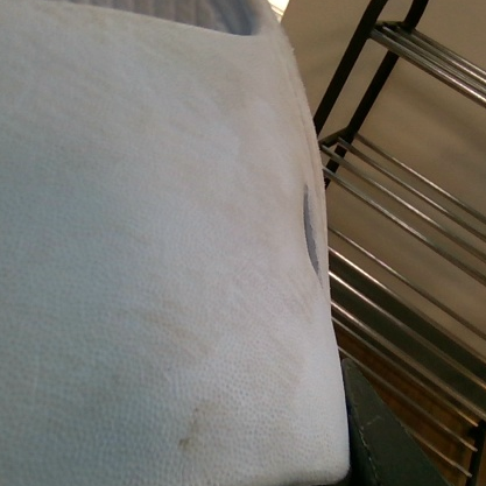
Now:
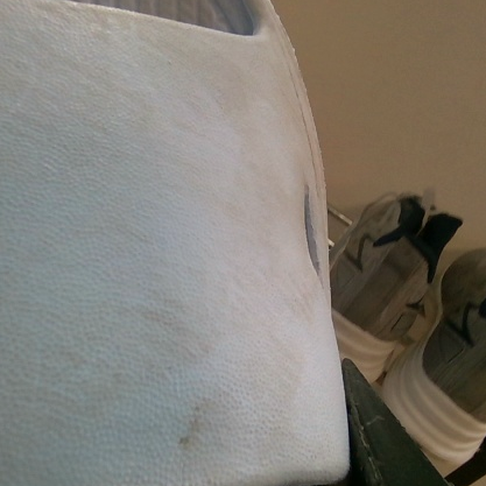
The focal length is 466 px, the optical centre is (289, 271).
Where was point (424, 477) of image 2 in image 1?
on the gripper
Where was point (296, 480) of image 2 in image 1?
on the gripper
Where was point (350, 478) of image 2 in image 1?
on the gripper
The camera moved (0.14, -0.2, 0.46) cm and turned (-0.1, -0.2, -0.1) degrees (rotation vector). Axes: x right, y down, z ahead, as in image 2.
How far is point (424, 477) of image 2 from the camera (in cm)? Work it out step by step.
In image 1: it moves with the camera, so can't triangulate
Depth ≈ 6.6 cm
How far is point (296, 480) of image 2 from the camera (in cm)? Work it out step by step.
In image 1: it moves with the camera, so can't triangulate
Depth ≈ 6.1 cm
